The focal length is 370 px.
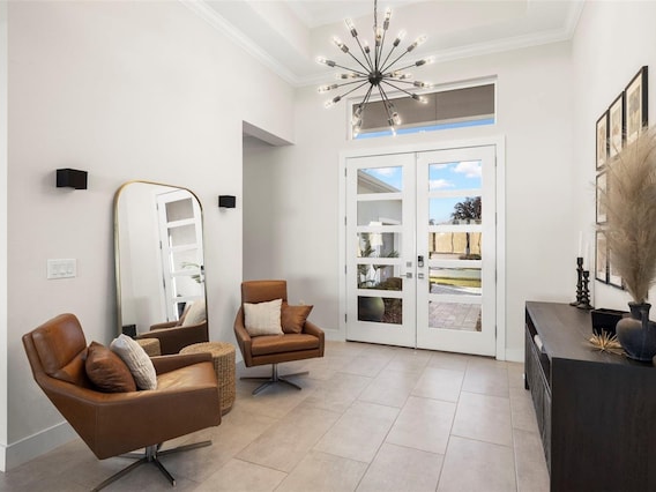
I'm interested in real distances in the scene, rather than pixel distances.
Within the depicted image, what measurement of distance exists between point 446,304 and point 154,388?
3323 millimetres

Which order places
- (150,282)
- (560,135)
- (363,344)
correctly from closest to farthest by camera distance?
(150,282) < (560,135) < (363,344)

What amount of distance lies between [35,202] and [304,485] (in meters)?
2.35

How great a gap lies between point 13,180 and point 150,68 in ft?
4.79

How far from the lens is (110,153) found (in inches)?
113

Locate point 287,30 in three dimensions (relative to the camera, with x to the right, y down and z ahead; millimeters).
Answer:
(-452, -2409, 4202)

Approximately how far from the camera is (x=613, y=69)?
8.29 ft

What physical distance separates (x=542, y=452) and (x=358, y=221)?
3240mm

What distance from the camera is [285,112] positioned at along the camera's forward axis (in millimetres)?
5090

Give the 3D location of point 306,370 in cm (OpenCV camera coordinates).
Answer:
(-22, 131, 395)

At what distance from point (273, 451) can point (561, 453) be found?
166cm

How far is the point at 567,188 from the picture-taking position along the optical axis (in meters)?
3.90

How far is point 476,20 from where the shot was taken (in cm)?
388

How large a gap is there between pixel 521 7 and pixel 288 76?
282 centimetres

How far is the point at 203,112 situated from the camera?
3755mm

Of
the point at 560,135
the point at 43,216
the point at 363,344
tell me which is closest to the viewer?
the point at 43,216

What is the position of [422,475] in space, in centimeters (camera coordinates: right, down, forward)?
(55, 133, 215)

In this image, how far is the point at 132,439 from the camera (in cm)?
194

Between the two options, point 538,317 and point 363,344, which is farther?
point 363,344

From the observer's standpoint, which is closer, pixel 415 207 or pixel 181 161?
pixel 181 161

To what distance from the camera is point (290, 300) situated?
5331 mm

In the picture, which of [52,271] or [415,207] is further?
[415,207]

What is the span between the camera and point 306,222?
5.23 meters
